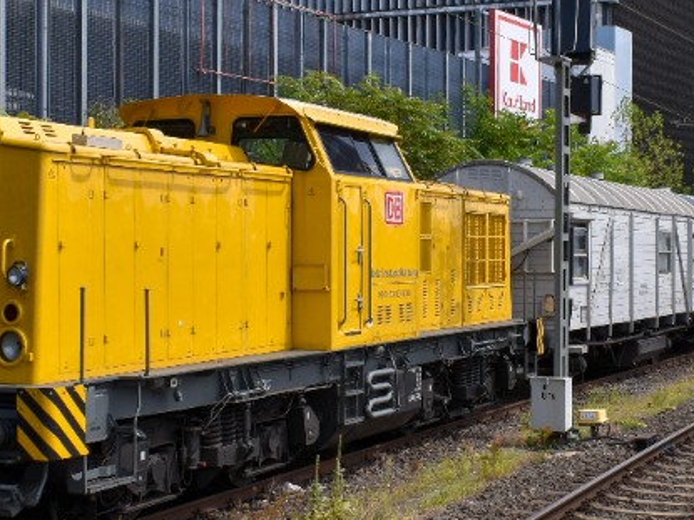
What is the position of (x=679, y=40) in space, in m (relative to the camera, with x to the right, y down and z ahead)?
(16.03, -10.54, 62.81)

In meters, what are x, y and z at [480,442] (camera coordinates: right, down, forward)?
(1.62, 2.20, 15.68)

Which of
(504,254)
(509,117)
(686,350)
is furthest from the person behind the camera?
(509,117)

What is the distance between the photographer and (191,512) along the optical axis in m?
11.4

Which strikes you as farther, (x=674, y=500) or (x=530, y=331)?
(x=530, y=331)

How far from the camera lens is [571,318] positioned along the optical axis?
1924 cm

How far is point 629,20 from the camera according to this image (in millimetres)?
61893

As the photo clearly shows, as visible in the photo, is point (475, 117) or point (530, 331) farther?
point (475, 117)

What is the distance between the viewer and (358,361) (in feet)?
43.9

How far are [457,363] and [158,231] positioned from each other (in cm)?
678

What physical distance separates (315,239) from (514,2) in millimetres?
51106

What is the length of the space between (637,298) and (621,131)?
2028 centimetres

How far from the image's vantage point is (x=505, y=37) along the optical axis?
38367 mm

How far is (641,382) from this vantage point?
867 inches

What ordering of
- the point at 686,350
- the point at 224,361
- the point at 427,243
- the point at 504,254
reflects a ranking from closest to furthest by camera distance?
the point at 224,361 < the point at 427,243 < the point at 504,254 < the point at 686,350

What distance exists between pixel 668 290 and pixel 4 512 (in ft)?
57.3

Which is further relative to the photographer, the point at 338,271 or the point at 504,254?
the point at 504,254

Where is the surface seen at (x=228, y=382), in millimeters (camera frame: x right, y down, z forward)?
(-1012, 1048, 11264)

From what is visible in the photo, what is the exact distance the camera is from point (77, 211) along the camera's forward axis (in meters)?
9.94

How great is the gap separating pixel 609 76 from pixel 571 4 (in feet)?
123

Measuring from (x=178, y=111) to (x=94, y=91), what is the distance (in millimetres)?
12447

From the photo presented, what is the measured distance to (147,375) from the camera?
1027 centimetres

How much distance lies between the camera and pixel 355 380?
44.0 ft
